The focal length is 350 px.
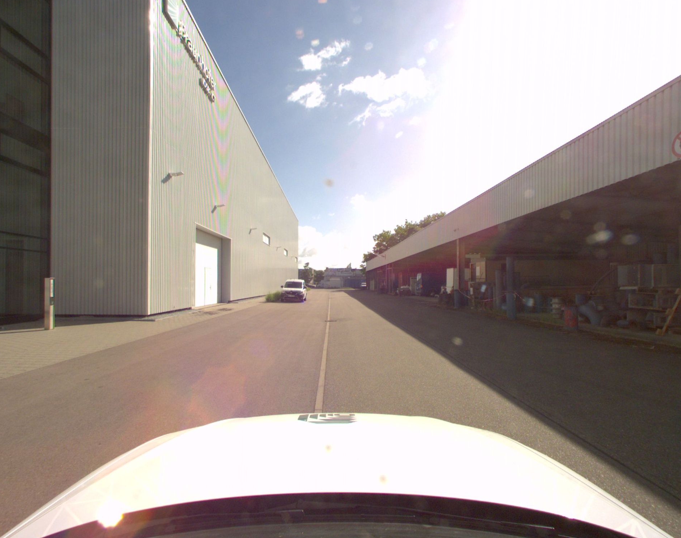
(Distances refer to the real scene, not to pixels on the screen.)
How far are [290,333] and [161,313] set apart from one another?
6.72 metres

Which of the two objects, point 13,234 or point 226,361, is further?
point 13,234

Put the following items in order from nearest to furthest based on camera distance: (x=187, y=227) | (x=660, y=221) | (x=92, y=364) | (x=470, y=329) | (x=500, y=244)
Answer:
(x=92, y=364) < (x=470, y=329) < (x=187, y=227) < (x=660, y=221) < (x=500, y=244)

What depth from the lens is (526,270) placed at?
21.7m

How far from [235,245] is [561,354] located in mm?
21717

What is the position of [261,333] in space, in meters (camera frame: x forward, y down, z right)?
(10.36, 1.93, -2.41)

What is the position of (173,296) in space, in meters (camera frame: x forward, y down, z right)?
(14.96, 1.19, -7.40)

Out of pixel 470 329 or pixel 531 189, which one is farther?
pixel 531 189

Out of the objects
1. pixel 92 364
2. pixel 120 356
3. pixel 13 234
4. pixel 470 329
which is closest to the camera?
pixel 92 364

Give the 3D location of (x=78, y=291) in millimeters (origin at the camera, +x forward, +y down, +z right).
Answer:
(12750, 869, -9997)

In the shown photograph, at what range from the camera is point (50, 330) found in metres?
9.78

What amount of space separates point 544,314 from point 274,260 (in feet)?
105

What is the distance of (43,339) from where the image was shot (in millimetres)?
8244

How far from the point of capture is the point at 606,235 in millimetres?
24956

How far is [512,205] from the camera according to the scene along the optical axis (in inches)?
577

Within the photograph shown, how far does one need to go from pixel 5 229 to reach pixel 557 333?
62.9 feet

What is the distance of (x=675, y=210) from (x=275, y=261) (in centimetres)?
3495

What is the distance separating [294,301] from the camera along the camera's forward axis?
27.9 meters

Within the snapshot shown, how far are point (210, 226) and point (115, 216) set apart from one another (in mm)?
6933

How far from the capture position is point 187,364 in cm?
614

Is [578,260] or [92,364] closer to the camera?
[92,364]

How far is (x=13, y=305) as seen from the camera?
41.7 ft

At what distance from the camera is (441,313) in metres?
16.0
